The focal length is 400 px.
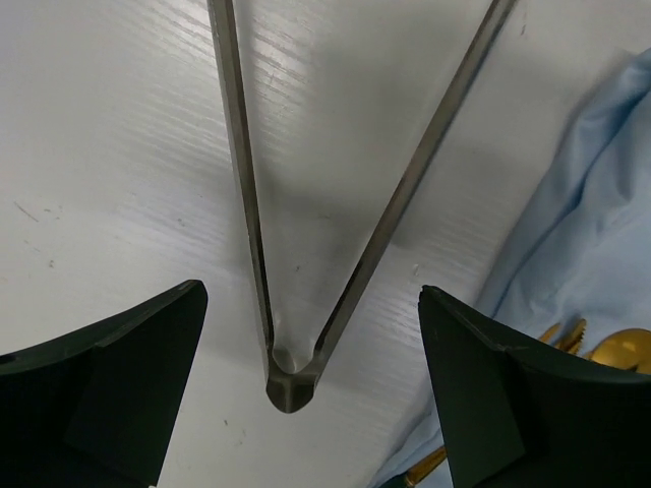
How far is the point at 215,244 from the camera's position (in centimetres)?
16.8

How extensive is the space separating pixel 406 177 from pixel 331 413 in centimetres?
12.4

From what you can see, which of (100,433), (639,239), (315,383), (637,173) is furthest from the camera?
(315,383)

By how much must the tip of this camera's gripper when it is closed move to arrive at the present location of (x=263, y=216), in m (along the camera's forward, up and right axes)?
(0.013, 0.029, -0.019)

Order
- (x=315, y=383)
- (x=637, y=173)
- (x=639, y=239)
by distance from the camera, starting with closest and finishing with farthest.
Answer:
(x=637, y=173) → (x=639, y=239) → (x=315, y=383)

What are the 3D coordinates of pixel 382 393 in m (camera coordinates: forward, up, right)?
(0.195, -0.072, 0.028)

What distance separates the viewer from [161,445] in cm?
11.4

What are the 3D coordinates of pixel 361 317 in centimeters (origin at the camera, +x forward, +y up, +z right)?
(17.9, -3.1, 1.6)

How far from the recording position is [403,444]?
0.207m

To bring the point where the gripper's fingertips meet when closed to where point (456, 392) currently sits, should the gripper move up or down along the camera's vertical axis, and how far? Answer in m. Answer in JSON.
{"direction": "down", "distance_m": 0.023}

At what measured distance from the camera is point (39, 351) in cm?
8.3

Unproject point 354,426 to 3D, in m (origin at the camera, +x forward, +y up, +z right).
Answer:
(0.204, -0.092, 0.015)

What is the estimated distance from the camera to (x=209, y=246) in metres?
0.168

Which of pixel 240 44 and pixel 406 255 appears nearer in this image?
pixel 240 44

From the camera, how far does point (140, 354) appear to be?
101mm

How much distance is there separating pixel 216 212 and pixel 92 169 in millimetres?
51

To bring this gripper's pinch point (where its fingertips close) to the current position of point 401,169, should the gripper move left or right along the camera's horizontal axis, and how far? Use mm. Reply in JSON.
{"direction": "right", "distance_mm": 35}

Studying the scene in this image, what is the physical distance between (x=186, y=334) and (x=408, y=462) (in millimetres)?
139

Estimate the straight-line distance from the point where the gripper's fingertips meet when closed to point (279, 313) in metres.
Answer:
0.036

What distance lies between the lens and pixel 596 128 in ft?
0.438

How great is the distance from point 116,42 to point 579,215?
174 mm

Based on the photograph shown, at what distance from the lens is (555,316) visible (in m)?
0.168

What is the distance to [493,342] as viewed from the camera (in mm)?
90

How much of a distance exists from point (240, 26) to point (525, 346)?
131 millimetres

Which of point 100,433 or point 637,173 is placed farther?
point 637,173

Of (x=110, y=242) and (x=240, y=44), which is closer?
(x=240, y=44)
